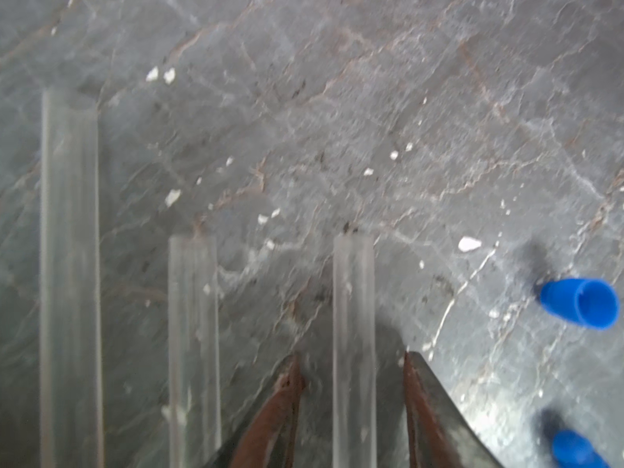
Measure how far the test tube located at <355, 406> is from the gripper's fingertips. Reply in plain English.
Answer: approx 0.5 in
